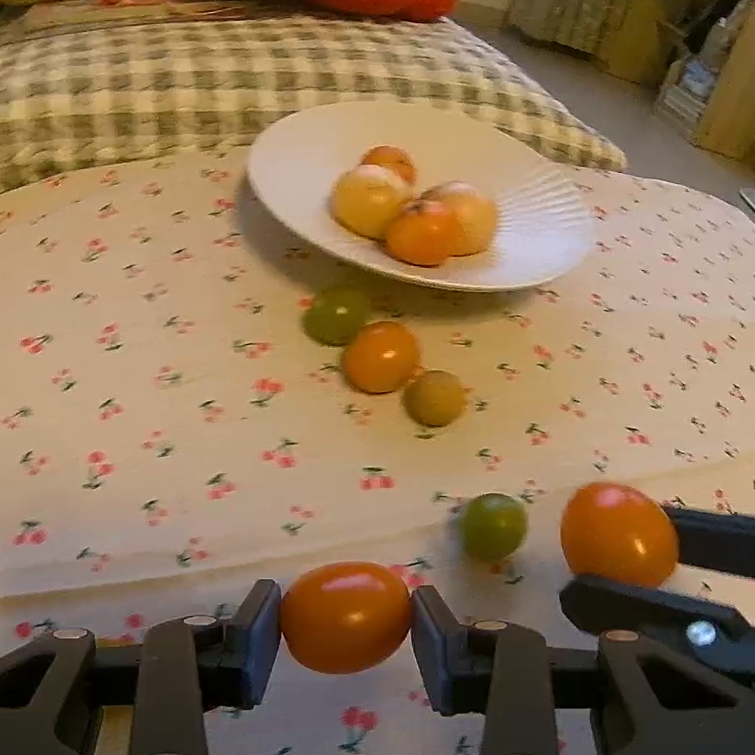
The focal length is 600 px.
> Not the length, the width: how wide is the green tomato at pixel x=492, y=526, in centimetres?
My estimate is 3.0 cm.
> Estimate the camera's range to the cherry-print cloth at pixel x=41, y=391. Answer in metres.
Roughly 0.263 m from the viewpoint.
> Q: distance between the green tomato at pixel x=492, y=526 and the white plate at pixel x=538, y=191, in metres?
I get 0.249 m.
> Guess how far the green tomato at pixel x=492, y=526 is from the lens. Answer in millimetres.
Around 233 mm.
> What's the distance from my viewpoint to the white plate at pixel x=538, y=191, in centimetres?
I'd estimate 35.6 cm.
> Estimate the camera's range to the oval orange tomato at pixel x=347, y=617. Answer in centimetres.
That's 14.0 cm.
